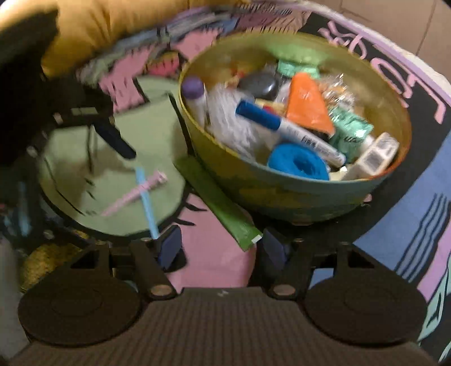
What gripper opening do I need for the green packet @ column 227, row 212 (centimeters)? 2.0 cm
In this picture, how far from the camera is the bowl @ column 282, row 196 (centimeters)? 15.3 cm
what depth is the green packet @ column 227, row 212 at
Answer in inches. 7.6 in
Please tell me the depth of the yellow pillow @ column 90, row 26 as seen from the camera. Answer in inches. 11.9 in
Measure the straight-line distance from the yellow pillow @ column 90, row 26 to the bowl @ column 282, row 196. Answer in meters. 0.513 m
